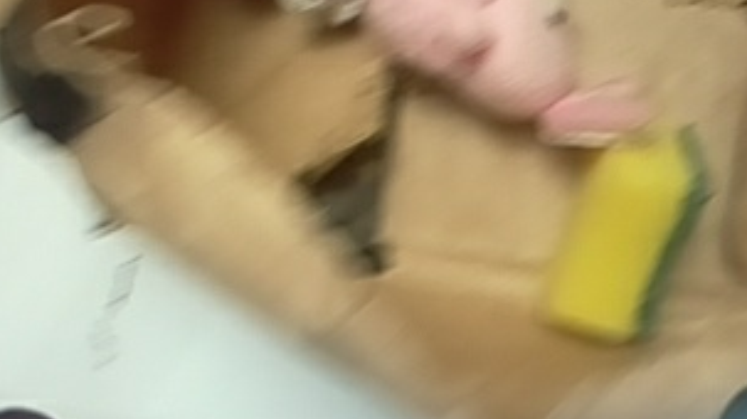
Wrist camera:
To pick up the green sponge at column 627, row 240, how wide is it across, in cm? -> roughly 2.8 cm
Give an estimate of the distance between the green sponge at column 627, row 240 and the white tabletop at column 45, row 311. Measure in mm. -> roughly 191 mm
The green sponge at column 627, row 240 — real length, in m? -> Somewhere around 0.059 m.
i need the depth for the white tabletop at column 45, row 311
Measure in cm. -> The depth is 27.4 cm.
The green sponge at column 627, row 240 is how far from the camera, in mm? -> Its depth is about 209 mm.
